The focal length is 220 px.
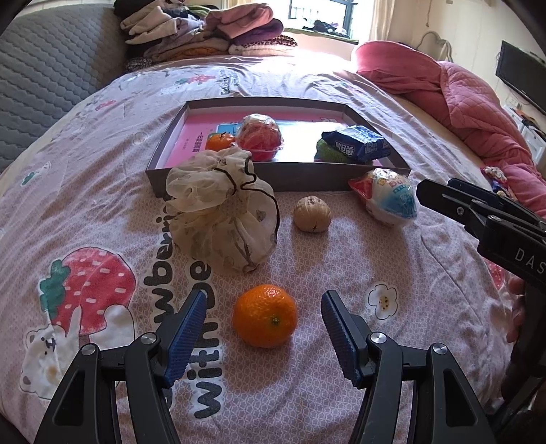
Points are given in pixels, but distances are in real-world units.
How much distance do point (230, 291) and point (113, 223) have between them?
0.141 m

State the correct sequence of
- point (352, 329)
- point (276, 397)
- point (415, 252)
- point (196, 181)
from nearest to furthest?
point (352, 329)
point (276, 397)
point (196, 181)
point (415, 252)

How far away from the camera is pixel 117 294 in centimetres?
13.0

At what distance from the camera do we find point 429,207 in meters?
0.123

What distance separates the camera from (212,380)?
10.8cm

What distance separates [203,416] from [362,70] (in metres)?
1.048

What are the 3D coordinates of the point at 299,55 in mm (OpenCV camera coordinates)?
(159, -971, 1023)

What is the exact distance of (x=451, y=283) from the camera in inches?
6.37

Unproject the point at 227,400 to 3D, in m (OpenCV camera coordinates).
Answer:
(-0.027, 0.106, 0.099)

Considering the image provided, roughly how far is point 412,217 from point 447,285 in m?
0.082

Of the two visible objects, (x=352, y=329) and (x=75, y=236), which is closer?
(x=352, y=329)

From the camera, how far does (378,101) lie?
53.1 centimetres

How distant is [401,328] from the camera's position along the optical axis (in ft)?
0.451

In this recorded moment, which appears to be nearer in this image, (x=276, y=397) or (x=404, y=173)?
(x=276, y=397)

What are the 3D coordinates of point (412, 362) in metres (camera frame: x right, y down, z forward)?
(0.054, 0.052, 0.059)

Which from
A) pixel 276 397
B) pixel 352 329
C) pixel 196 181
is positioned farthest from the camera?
pixel 196 181

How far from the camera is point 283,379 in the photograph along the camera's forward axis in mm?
112

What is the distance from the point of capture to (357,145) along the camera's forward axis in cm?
22.5

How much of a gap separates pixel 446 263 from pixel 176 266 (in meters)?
0.255

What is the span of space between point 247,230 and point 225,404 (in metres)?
0.116

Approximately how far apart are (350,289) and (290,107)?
33.8cm

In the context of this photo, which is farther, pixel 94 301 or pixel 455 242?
pixel 455 242

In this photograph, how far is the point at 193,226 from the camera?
5.64 inches
